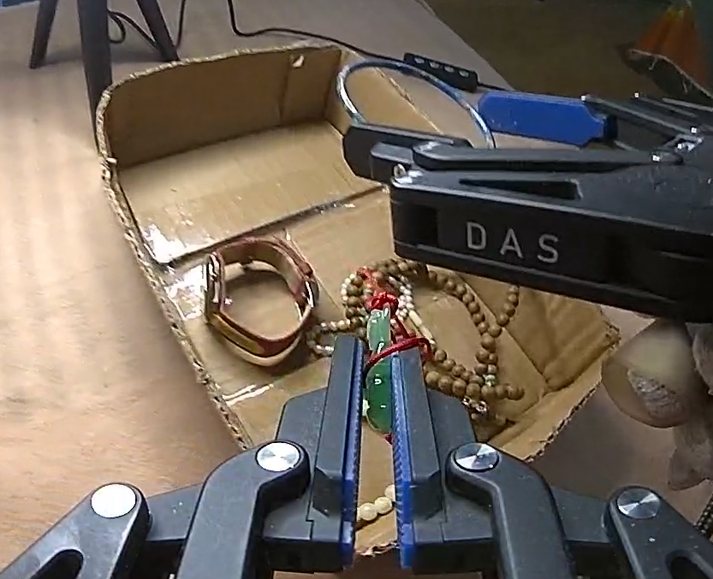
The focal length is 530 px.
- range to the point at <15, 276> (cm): 24.0
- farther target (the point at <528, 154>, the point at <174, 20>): point at <174, 20>
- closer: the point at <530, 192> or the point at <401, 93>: point at <530, 192>
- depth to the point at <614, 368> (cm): 13.8
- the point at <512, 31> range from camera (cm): 131.6
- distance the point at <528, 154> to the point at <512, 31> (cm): 144.0
